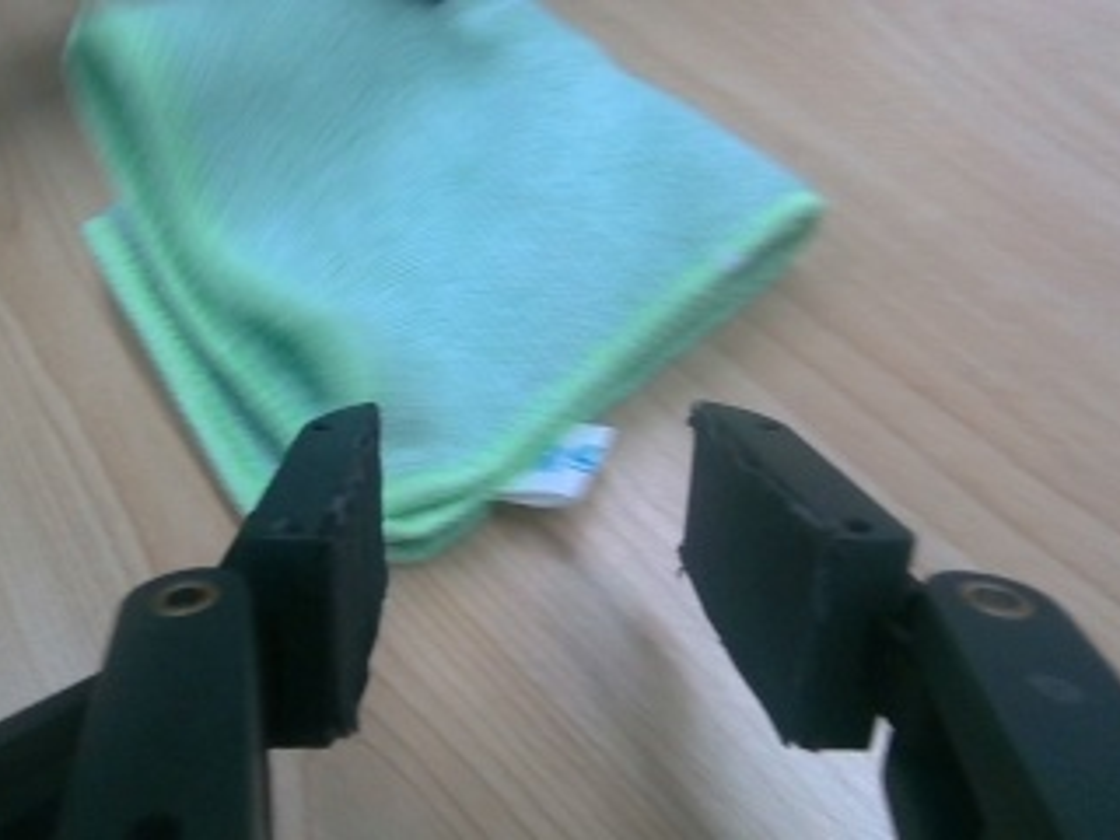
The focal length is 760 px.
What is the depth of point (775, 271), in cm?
16.7
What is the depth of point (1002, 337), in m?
0.156
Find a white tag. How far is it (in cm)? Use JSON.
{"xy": [551, 484], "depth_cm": 14.8}
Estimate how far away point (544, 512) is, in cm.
15.2
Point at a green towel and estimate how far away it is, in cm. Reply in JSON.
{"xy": [432, 229], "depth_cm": 17.6}
